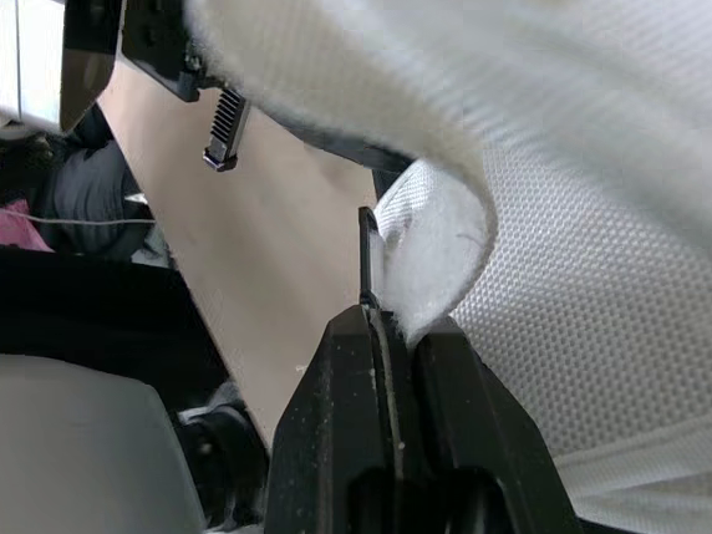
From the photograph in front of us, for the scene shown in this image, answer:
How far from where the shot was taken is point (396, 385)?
0.216 feet

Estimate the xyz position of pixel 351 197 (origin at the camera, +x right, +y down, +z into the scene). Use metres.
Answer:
(-0.002, -0.030, 0.212)

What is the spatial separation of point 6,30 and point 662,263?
13.9cm

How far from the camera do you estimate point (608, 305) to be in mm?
84

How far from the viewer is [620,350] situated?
3.18 inches

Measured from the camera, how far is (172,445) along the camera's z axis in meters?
0.297

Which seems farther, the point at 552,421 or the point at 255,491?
the point at 255,491

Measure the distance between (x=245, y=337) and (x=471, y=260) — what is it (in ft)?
0.671

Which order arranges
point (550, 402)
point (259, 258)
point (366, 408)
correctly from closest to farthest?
1. point (366, 408)
2. point (550, 402)
3. point (259, 258)

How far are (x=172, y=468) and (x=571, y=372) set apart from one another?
26.8 centimetres

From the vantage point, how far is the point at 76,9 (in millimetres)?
111

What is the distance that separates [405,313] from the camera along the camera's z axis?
7.5 centimetres

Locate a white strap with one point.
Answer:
[445, 237]

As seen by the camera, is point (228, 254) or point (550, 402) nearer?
point (550, 402)

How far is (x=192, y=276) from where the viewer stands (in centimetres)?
28.9

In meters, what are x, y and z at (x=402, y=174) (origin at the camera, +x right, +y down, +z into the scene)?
(0.010, -0.020, 0.109)

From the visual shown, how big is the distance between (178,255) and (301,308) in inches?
4.40

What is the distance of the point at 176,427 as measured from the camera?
31.3 cm
